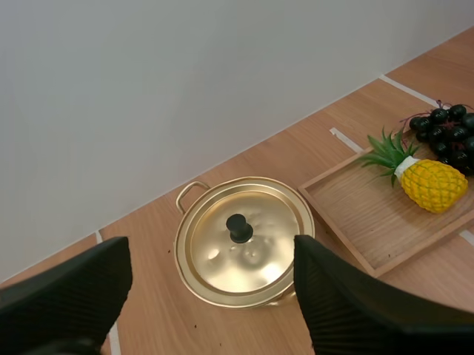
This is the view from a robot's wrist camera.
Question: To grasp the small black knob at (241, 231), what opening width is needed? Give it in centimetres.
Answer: roughly 2.1 cm

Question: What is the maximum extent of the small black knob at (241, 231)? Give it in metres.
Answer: It's 0.034 m long.

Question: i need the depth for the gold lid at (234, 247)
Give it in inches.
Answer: Maybe 13.0 in.

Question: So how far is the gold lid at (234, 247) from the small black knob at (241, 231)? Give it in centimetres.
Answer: Looks like 2.4 cm.

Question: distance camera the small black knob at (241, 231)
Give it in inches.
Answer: Estimated at 12.5 in.

